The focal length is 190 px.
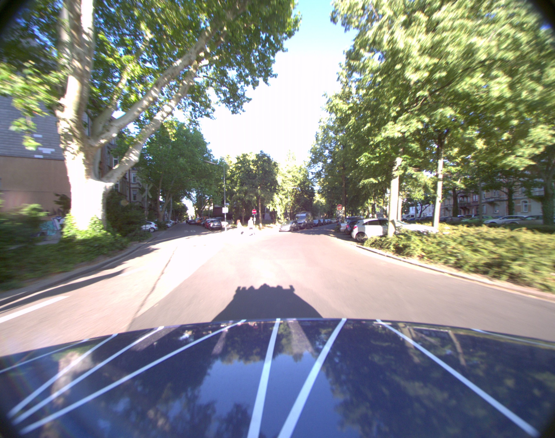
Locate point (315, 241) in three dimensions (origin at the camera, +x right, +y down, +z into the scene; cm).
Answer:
(249, 134, 1311)

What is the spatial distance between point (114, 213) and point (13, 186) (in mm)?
17707

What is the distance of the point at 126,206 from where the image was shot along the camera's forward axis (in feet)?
54.7

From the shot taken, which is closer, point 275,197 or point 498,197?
point 275,197

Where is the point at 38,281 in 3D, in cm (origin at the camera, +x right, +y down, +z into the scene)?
(-627, 159, 510)

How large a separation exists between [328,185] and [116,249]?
26.6 metres

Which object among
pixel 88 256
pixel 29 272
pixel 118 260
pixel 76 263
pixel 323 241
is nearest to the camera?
pixel 29 272

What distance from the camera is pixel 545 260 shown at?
4025 millimetres

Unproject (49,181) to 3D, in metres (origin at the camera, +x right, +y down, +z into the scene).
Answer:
(-24.52, -4.24, 20.91)

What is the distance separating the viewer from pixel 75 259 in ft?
22.8

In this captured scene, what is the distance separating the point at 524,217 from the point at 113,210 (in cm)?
3793

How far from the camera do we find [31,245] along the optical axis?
5015mm

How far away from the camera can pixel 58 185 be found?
69.5 ft

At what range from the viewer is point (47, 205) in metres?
20.8

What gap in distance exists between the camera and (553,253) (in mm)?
4281

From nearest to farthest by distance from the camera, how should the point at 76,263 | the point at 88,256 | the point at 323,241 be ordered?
the point at 76,263 → the point at 88,256 → the point at 323,241

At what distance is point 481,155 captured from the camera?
824cm

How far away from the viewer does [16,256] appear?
469 centimetres

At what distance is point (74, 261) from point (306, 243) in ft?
33.7

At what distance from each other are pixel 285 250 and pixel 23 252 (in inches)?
332

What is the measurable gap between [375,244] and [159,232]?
84.6ft

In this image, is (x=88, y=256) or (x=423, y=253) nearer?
(x=423, y=253)

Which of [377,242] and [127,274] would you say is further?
[377,242]
